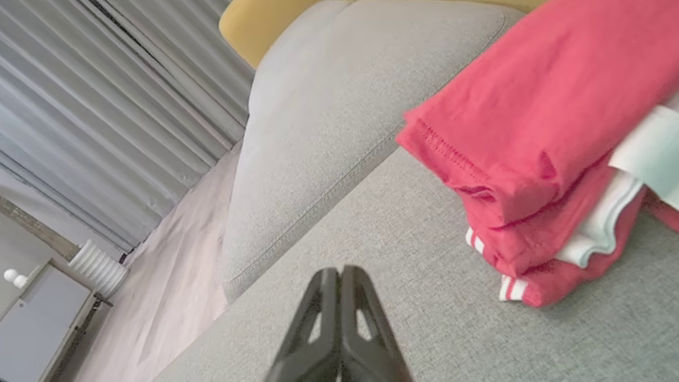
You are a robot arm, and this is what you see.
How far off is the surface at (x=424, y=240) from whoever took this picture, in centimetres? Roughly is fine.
27 centimetres.

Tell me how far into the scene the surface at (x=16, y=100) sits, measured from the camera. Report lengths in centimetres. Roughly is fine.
346 centimetres.

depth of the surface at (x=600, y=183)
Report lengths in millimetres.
176 millimetres.

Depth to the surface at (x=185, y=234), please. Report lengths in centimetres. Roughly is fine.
276 centimetres.

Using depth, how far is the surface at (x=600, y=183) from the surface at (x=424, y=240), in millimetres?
112 millimetres.

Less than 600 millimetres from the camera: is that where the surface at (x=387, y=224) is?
Yes.

